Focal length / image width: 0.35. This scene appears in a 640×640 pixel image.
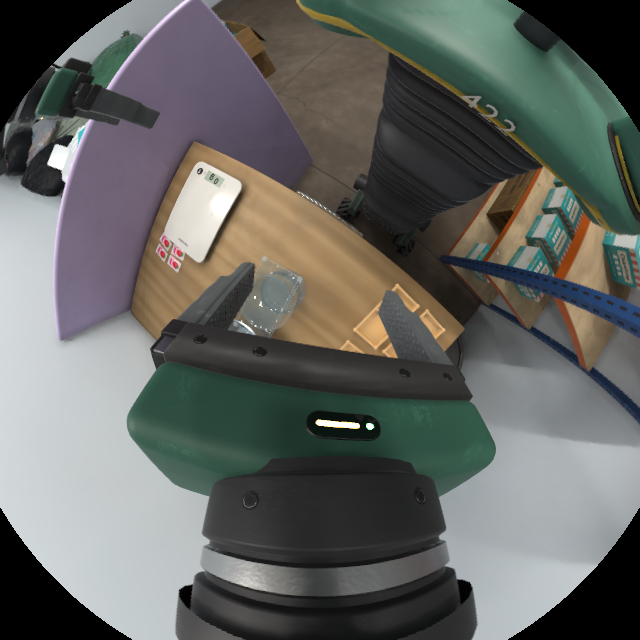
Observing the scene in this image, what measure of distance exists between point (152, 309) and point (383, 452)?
0.77 meters

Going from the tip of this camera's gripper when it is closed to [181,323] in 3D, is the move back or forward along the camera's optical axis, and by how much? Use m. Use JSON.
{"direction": "back", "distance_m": 0.100}

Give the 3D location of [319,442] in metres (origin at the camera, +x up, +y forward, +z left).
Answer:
(-0.028, 0.045, 0.000)

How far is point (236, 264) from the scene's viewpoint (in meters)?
0.48

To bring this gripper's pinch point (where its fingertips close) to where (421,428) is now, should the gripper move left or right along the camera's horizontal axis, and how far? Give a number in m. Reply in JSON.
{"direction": "right", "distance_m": 0.029}

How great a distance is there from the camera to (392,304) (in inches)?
6.50

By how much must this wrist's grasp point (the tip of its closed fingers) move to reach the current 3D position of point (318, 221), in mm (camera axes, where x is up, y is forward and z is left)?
(176, 244, 3)

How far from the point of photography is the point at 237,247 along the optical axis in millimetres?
471

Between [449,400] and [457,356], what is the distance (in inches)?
40.59

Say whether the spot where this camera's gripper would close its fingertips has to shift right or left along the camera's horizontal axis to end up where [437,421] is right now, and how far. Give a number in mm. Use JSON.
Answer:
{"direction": "right", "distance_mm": 35}

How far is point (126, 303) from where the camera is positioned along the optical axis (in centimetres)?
56.6

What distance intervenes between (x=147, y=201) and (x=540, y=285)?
1.08m

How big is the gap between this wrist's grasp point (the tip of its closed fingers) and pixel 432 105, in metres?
0.37

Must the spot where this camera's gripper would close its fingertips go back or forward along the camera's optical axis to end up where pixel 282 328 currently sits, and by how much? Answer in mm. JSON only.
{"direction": "forward", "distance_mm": 334}

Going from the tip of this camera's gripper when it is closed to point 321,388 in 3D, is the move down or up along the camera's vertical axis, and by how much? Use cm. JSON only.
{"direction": "down", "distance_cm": 4.6}

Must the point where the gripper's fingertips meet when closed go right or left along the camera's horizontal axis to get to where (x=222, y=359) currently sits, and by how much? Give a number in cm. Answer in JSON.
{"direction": "left", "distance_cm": 2.9}

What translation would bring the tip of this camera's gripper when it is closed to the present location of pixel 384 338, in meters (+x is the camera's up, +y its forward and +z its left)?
(-0.066, 0.287, -0.140)

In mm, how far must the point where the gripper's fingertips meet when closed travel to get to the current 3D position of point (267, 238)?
330

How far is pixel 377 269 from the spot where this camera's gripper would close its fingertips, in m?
0.29

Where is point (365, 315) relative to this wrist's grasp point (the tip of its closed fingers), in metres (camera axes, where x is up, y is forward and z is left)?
(-0.016, 0.292, -0.099)
